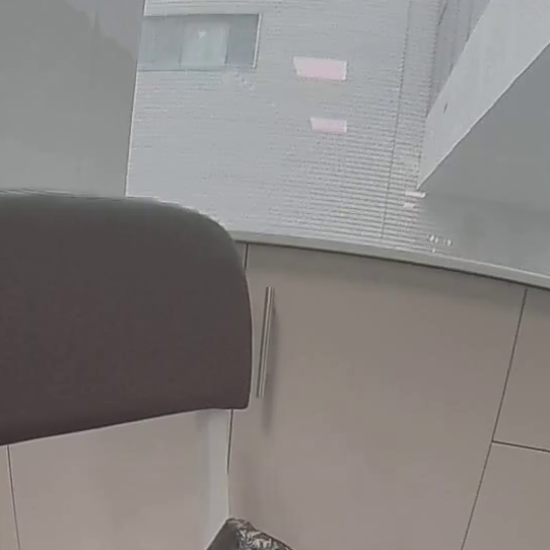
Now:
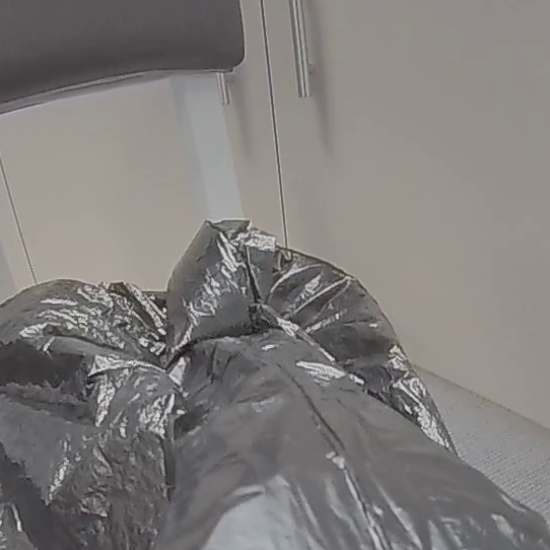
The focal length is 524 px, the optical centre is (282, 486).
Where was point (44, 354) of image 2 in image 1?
out of view
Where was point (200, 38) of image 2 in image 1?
[228, 397]
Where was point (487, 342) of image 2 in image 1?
out of view
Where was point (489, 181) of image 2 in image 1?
[369, 464]
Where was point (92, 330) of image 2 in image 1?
out of view
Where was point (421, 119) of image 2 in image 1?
[331, 421]
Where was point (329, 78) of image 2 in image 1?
[276, 384]
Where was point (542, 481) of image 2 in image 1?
out of view
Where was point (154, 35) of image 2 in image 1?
[205, 396]
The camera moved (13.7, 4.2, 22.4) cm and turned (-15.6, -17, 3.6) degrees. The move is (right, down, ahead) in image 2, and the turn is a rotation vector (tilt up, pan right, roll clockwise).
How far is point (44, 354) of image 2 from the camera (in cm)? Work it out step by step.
In image 1: out of view, so can't triangulate
Estimated depth ≈ 19.4 cm
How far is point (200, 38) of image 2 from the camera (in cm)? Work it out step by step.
In image 1: (228, 397)
Lens distortion: too large to triangulate
Estimated depth ≈ 25.7 cm
